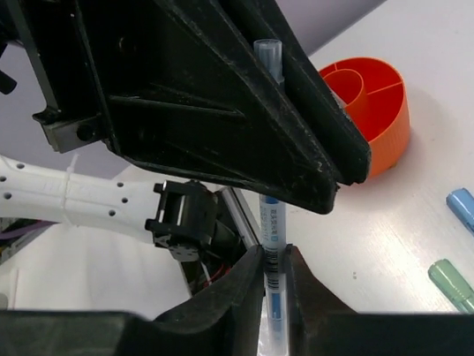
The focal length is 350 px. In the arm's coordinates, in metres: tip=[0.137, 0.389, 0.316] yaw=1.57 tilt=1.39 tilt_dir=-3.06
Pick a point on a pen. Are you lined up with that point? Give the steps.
Pen: pixel (271, 221)
Going straight down, the gripper lands at: (273, 254)
Error right in the picture ≈ 0.007 m
Error up in the picture ≈ 0.007 m
Picture right, in the arm's axes = (cos(yaw), sin(yaw)) = (cos(1.57), sin(1.57)) = (0.001, 1.000)
Picture up, in the arm's axes = (-sin(yaw), cos(yaw)) = (-1.000, 0.001)
Move = error right × picture right + error up × picture up = 0.007 × (0.001, 1.000) + 0.007 × (-1.000, 0.001) = (-0.007, 0.007) m
New position = tip + move = (0.137, 0.389) + (-0.007, 0.007) = (0.130, 0.396) m
Distance to move = √((-0.007)² + 0.007²) = 0.010 m
Lined up (within 0.02 m)? 0.010 < 0.02, so yes
